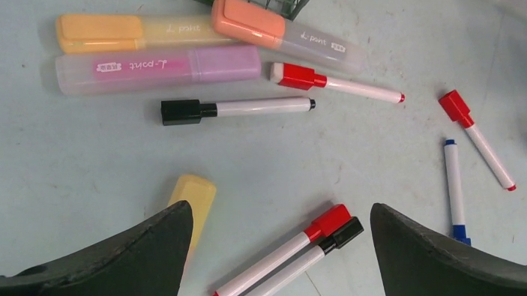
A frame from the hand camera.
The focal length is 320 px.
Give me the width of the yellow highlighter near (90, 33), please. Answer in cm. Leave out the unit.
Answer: 2.0
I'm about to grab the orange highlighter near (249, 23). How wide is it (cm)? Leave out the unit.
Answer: 2.1
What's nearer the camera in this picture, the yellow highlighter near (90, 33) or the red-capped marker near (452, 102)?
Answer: yellow highlighter
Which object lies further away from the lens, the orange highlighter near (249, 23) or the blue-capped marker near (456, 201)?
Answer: blue-capped marker
